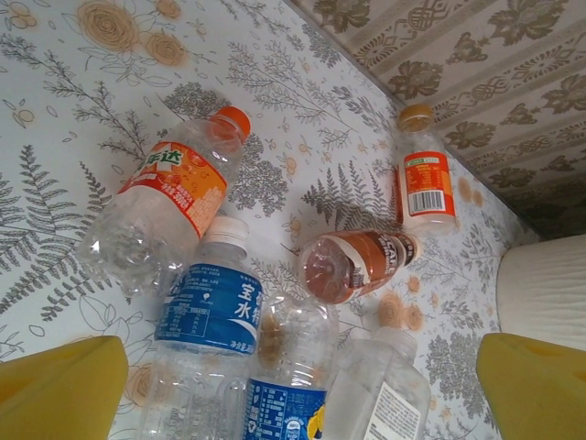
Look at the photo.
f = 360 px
[request] The orange-label bottle located at column 174, row 205 — how wide is it in reality, in centimetres?
[reply] 5.5
[request] What's the range from the camera to the blue-label bottle located at column 206, row 311, in centimetres?
[reply] 20.4
[request] Tell me how far into the scene the orange-label bottle located at column 174, row 205 sits, measured from the camera. In centimetres, please.
[reply] 20.6
